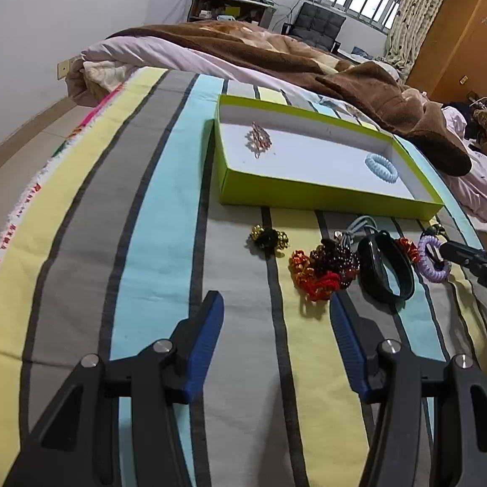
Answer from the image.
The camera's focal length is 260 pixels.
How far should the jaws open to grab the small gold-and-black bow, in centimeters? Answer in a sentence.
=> The width across the small gold-and-black bow works out to 2.0 cm.
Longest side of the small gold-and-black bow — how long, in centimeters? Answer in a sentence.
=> The physical length of the small gold-and-black bow comes to roughly 2.9 cm.
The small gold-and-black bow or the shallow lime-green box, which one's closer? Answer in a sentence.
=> Depth-wise, of the shallow lime-green box and the small gold-and-black bow, the nearer is the small gold-and-black bow.
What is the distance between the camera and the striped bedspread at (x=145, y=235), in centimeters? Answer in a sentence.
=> The distance between the lens and the striped bedspread is 15.9 cm.
